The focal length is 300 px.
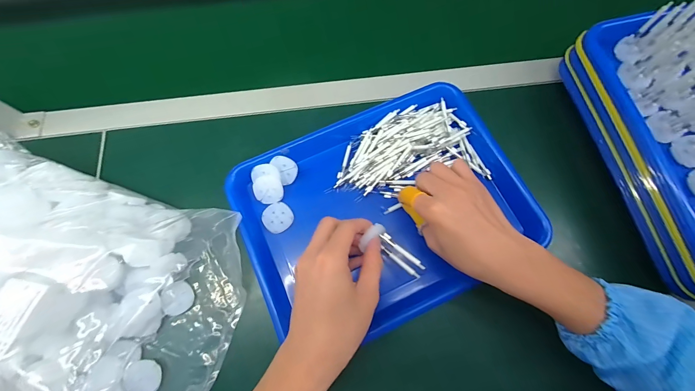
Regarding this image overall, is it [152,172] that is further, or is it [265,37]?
[265,37]

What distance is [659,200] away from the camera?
32.0cm

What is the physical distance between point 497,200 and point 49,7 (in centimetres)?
93.1

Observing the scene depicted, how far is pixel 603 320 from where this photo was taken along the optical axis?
267 mm

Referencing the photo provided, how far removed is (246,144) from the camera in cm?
46.4

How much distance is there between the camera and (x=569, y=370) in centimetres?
31.4

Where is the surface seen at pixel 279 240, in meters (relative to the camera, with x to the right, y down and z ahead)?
(-0.082, 0.054, 0.366)

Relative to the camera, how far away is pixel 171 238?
0.353 metres

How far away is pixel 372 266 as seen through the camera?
0.295 meters

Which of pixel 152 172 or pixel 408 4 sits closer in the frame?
pixel 152 172

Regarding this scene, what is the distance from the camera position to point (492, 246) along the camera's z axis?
11.19 inches

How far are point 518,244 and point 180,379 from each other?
1.260 ft

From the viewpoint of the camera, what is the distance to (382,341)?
342 mm

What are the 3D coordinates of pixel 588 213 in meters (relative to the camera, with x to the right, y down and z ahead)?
(0.326, 0.025, 0.409)

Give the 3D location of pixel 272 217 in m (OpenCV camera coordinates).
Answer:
(-0.093, 0.027, 0.372)

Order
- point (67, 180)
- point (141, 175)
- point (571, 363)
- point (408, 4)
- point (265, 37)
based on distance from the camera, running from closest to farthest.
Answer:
point (571, 363) → point (67, 180) → point (141, 175) → point (265, 37) → point (408, 4)

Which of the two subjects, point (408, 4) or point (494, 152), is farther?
point (408, 4)

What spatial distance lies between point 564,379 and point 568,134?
0.984 feet

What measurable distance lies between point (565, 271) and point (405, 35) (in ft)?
3.218

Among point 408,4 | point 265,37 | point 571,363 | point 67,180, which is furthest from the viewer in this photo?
point 408,4

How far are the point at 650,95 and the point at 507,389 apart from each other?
0.362m

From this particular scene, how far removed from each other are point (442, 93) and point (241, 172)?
28.3cm

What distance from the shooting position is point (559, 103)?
0.418 m
